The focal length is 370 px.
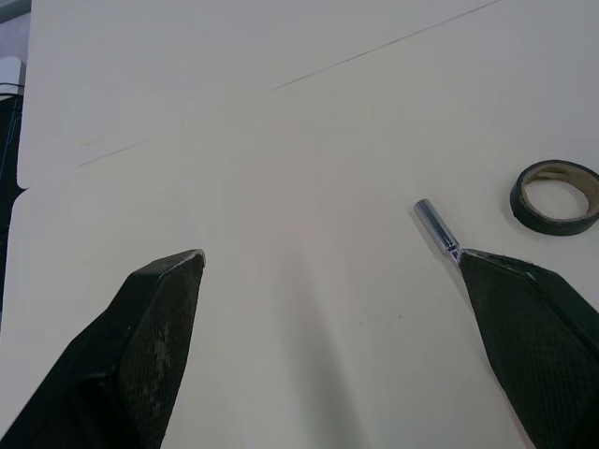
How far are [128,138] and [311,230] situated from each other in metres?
0.183

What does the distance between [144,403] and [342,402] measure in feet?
0.434

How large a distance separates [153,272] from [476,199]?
0.610 ft

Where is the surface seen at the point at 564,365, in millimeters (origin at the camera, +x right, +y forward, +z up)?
(45, 62, -24)

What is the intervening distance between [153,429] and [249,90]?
0.892ft

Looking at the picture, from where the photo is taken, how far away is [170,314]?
0.075 m

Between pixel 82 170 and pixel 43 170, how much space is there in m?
0.041

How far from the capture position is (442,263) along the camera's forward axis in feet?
0.637

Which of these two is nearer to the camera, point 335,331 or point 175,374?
point 175,374

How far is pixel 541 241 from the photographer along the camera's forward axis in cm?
18.9

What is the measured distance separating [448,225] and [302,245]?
8.3 centimetres

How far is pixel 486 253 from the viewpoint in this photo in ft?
0.314

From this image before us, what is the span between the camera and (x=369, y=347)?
18.3 centimetres

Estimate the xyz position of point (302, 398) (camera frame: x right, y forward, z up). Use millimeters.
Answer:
(2, 178, -85)

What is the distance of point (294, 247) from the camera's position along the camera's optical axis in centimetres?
21.8

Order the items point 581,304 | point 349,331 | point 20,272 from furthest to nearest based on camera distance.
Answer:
point 20,272 > point 349,331 > point 581,304

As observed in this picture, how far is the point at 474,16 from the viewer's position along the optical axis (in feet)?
0.921

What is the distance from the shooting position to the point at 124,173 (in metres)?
0.282

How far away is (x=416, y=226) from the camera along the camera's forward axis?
207 millimetres

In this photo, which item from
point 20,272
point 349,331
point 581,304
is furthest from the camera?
point 20,272

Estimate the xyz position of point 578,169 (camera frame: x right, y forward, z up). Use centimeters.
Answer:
(14.9, 19.3, 2.9)

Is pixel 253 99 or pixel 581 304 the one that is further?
pixel 253 99

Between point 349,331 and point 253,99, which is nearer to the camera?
point 349,331
